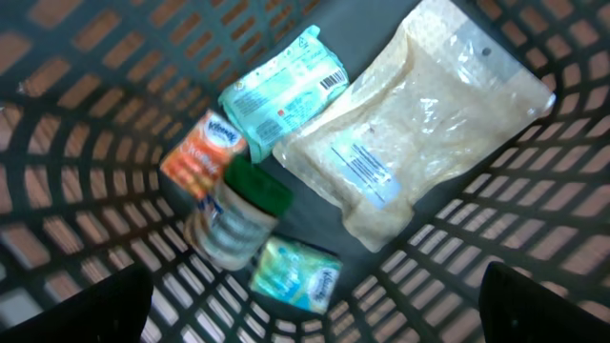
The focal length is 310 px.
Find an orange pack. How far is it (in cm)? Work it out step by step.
Location: (193, 165)
Opposite edges: (179, 184), (229, 123)
Apparent size = √((229 - 179)² + (184 - 123)²) = 79 px
True size ≈ 7.4 cm
Depth = focal length · true size / apparent size = 310 · 7.4 / 79 = 29.0 cm
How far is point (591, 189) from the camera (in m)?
0.185
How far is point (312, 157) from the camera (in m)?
0.293
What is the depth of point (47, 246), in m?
0.164
